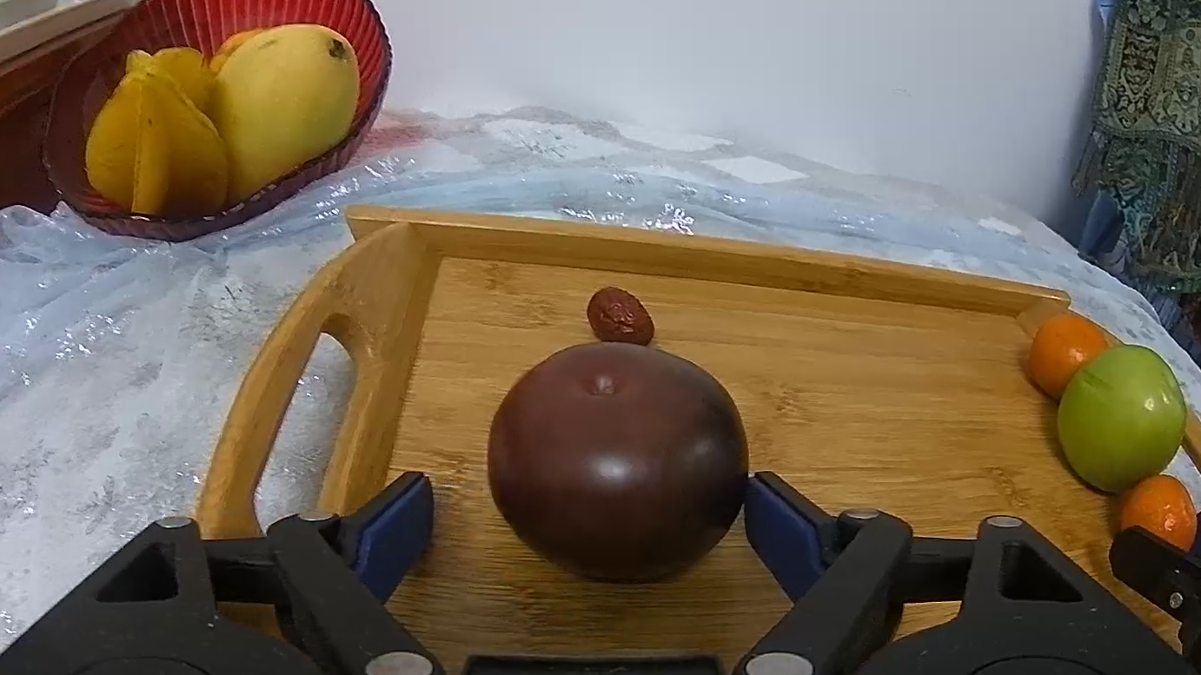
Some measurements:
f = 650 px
* **the dark brown round fruit at column 618, row 449 observed depth:** 136 mm
* **depth to the wooden tray:** 242 mm
* **breadth of the dark brown round fruit at column 618, row 449:** 60 mm
